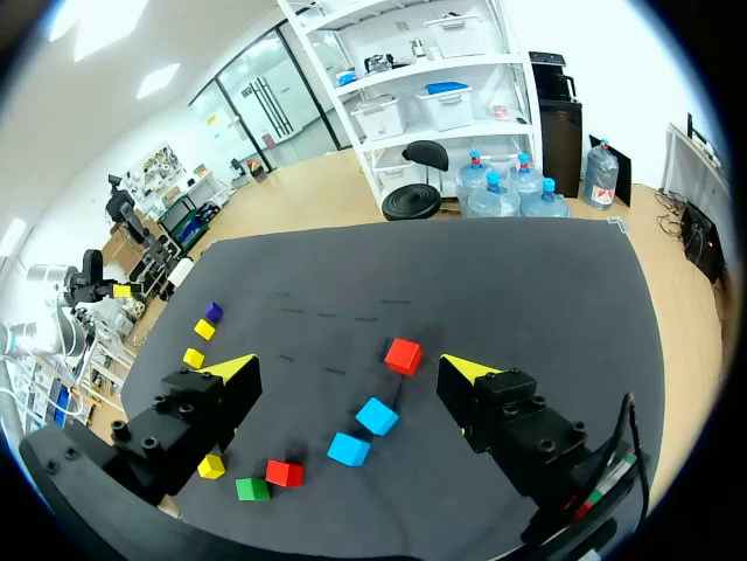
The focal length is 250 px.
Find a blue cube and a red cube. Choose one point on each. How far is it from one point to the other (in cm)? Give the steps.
Blue cube: at (377, 417), depth: about 21.6 cm
Red cube: at (405, 353), depth: about 25.5 cm
Offset across the image: about 6.5 cm
Depth offset = 25.5 - 21.6 = 3.9 cm
Total distance = sqrt(offset across the image^2 + depth offset^2) = sqrt(6.5^2 + 3.9^2) = 7.6 cm
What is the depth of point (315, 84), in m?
2.456
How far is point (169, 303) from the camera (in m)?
0.659
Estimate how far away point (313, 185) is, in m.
2.756
